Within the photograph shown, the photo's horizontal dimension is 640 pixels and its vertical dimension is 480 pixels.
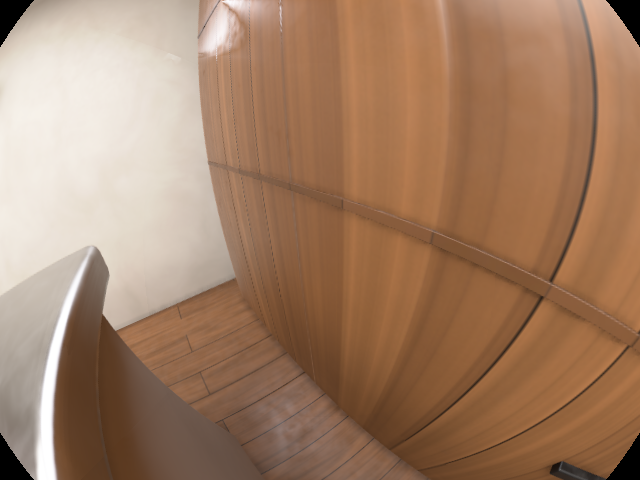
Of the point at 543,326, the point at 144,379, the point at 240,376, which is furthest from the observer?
the point at 240,376

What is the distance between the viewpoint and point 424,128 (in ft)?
0.615

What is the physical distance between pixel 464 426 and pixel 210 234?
1431 mm

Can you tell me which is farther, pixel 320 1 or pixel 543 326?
pixel 320 1

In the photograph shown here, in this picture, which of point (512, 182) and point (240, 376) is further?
point (240, 376)

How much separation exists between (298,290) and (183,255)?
39.01 inches

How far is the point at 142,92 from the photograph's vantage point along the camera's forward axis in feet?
2.301

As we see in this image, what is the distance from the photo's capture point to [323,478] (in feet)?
1.497

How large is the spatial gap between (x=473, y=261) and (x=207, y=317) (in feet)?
4.384

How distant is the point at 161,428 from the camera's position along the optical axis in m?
0.196

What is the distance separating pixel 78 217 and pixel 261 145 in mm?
1153

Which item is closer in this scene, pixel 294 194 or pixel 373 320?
pixel 373 320

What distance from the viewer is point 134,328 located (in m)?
1.010

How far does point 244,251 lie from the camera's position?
34.13 inches

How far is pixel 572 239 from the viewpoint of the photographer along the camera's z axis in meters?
0.102

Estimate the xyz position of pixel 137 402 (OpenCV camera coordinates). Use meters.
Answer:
(-0.262, 0.233, 0.185)

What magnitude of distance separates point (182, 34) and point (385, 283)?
1.461 meters

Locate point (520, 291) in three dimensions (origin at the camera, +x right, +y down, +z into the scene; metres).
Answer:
(0.197, 0.051, 0.155)

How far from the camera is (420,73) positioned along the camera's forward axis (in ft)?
0.532

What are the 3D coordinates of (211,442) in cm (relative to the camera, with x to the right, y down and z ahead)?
(-25.7, 47.9, 33.3)

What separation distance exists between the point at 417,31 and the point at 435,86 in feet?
0.213

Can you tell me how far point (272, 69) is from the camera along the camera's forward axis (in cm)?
33.0

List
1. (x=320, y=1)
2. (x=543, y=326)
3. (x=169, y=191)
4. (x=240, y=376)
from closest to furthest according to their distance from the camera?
(x=543, y=326), (x=320, y=1), (x=240, y=376), (x=169, y=191)
